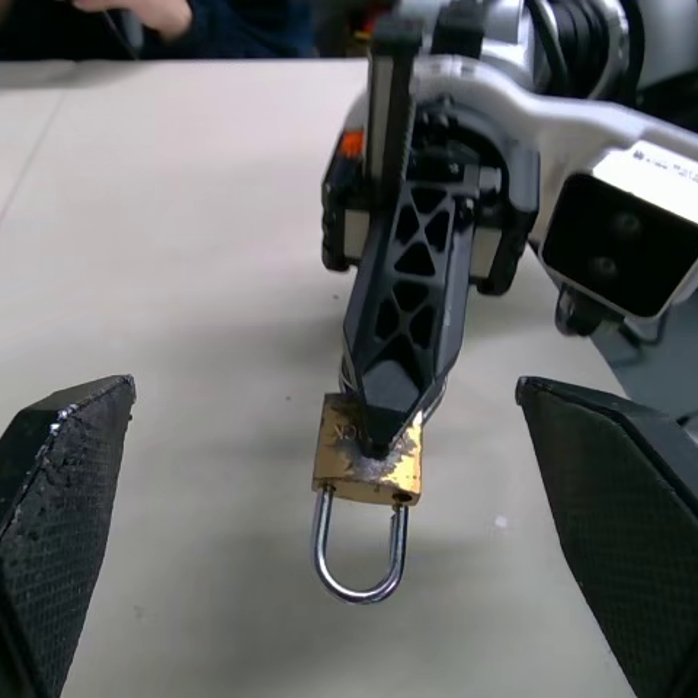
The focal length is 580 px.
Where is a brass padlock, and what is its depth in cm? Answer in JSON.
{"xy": [346, 473], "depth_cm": 12.5}
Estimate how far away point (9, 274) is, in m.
0.365
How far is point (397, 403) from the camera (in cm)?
12.7
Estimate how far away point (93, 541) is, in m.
0.081
